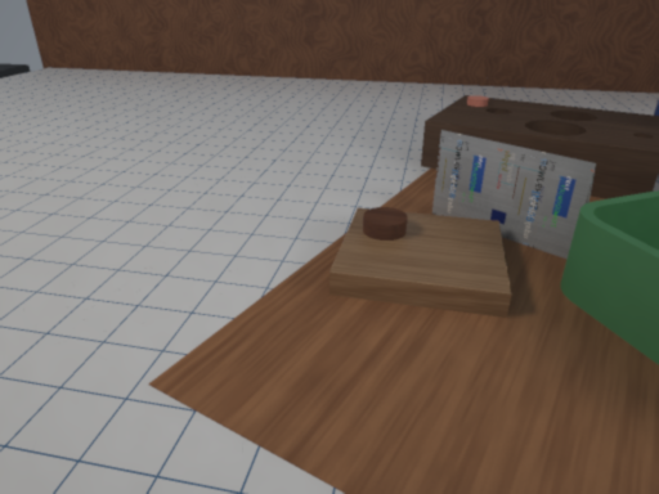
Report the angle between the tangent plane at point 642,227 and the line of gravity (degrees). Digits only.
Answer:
0
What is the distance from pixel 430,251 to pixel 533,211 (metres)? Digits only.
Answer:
0.081
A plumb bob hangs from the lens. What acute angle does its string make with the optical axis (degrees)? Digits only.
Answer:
62
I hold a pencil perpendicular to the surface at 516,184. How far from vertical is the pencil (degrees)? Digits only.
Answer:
90
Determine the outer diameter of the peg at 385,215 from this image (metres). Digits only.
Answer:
0.027
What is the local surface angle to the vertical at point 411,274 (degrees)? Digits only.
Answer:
89
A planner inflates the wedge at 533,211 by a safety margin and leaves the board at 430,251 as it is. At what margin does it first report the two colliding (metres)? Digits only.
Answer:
0.009
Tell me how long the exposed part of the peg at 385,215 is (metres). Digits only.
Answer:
0.010
